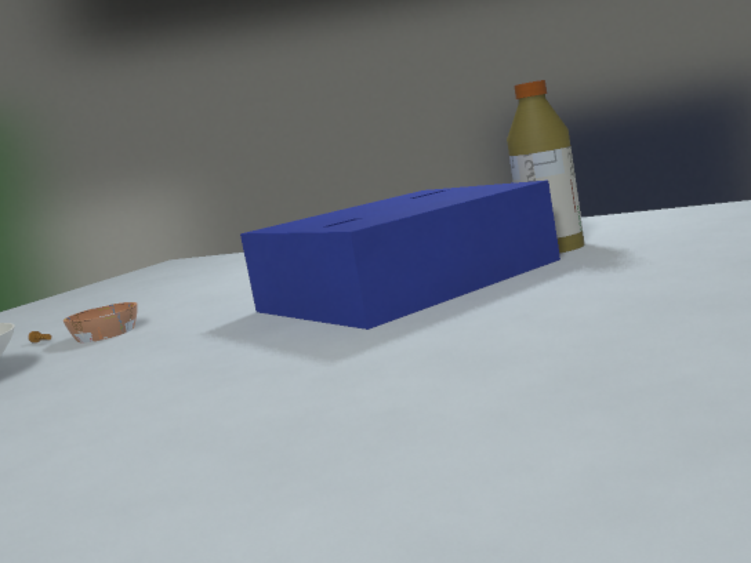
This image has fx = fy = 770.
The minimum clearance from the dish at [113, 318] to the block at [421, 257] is 0.116 meters.
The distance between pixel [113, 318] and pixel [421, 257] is 0.299 meters.
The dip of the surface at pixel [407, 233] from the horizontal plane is 90 degrees.
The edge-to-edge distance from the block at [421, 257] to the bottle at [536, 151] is 0.015 meters.
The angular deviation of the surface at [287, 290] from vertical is 0 degrees.
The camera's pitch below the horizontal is 10 degrees.
